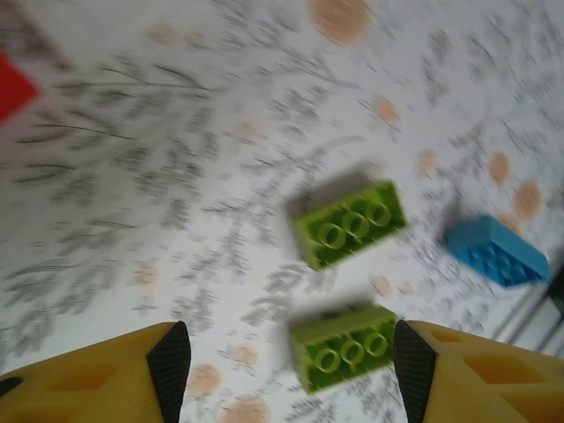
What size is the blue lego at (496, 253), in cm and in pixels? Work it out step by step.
Real span ≈ 6.7 cm
Endpoints: (456, 225), (536, 282)
Span in the image = √((536 - 456)² + (282 - 225)²) = 98 px
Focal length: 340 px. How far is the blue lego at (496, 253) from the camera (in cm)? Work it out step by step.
Depth = focal length × real span / span in the image = 340 × 6.7 / 98 = 23.2 cm
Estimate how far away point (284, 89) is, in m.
0.20
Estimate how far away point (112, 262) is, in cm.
17.9
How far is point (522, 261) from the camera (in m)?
0.22
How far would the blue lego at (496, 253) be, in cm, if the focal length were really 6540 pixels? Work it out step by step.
Depth = focal length × real span / span in the image = 6540 × 6.7 / 98 = 447.1 cm
